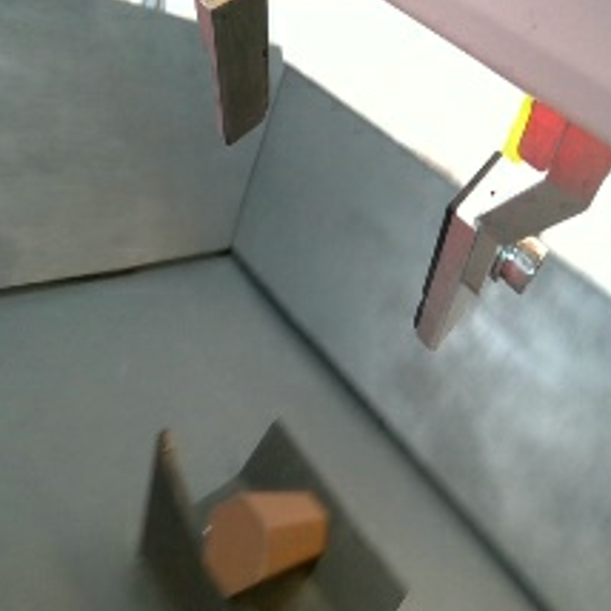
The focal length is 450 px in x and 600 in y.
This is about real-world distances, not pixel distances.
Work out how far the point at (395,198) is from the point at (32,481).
Around 38.2 cm
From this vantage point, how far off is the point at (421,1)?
Around 7.6 cm
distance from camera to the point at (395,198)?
Around 48.8 cm
